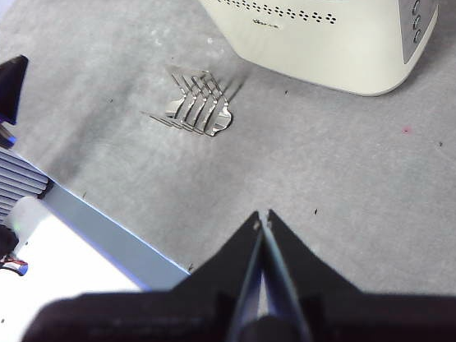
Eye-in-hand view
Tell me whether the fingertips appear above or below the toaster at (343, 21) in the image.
Below.
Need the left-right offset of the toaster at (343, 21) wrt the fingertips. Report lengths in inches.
Right 2.7 inches.
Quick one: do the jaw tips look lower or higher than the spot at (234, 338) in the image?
Higher.
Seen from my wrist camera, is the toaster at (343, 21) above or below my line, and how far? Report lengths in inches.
Up 2.3 inches.
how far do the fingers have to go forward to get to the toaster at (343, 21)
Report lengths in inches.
9.1 inches.
